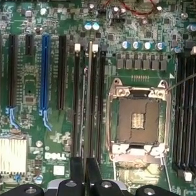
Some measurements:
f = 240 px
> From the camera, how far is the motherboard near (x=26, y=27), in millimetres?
304 mm.
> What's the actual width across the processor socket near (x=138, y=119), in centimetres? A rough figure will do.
8 cm.
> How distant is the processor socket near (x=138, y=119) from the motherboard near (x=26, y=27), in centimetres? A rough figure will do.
18 cm.
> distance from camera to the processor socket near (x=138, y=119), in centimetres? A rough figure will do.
30 cm.
